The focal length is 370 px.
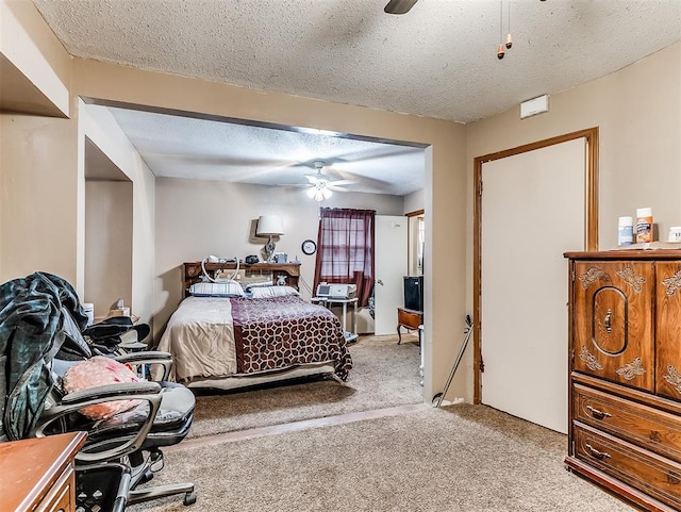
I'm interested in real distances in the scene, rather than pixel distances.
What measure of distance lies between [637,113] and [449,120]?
1.34m

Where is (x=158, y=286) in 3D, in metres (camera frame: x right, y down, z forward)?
(-2.61, 0.44, 5.36)

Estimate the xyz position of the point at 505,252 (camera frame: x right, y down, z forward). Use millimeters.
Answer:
(1310, -25, 2969)

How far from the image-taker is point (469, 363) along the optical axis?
324cm

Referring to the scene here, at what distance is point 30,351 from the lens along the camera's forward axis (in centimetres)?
132

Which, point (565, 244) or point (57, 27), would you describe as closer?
point (57, 27)

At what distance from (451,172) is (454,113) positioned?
484 millimetres

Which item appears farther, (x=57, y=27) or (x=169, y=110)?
(x=169, y=110)

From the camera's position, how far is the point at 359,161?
4539mm

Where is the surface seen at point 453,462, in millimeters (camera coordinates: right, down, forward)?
(682, 1243, 2258)

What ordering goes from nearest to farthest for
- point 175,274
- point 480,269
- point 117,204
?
1. point 480,269
2. point 117,204
3. point 175,274

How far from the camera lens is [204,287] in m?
5.00

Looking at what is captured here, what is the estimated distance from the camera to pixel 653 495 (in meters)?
1.76

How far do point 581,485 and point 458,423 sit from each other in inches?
35.7

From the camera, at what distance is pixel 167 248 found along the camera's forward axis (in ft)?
17.8

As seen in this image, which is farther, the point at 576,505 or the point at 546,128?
the point at 546,128

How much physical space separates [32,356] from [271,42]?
5.91 ft

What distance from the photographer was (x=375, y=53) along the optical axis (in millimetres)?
2115

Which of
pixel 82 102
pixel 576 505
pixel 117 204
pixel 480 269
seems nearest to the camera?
pixel 576 505

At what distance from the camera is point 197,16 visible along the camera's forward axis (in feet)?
5.88

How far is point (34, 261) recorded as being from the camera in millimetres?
2021

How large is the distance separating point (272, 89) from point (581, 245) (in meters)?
2.33

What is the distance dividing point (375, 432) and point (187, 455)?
1243 millimetres
